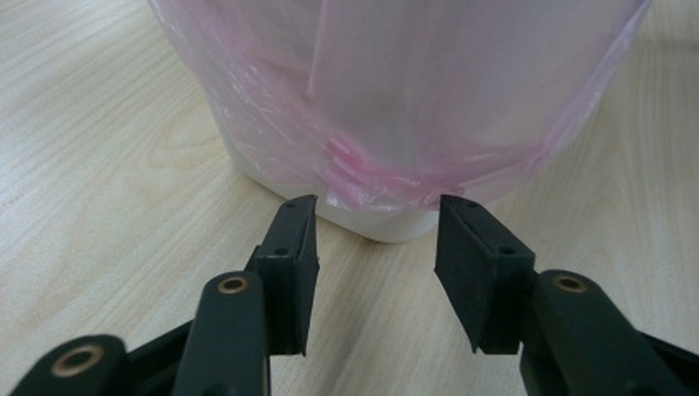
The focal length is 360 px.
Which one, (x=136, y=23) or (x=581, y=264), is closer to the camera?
(x=581, y=264)

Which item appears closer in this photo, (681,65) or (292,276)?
(292,276)

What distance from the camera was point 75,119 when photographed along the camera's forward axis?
7.03 inches

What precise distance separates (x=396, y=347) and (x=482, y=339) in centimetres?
5.9

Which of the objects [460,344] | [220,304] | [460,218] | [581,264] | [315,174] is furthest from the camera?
[581,264]

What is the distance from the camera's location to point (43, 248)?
0.460 feet

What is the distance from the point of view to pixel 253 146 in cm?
11.9

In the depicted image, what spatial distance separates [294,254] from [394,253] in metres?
0.083

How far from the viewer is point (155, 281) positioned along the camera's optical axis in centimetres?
13.7

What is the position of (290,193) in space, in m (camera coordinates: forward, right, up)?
(0.148, -0.024, 0.002)

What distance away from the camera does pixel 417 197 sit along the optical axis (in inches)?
4.71

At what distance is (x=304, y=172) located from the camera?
0.381 feet

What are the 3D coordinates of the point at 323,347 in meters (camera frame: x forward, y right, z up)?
(0.128, -0.009, -0.053)

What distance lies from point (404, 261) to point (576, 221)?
85 millimetres

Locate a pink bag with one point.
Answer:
(396, 91)

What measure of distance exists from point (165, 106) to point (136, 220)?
6.9cm

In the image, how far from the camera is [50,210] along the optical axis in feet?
0.492

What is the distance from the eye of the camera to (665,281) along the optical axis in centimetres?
15.1
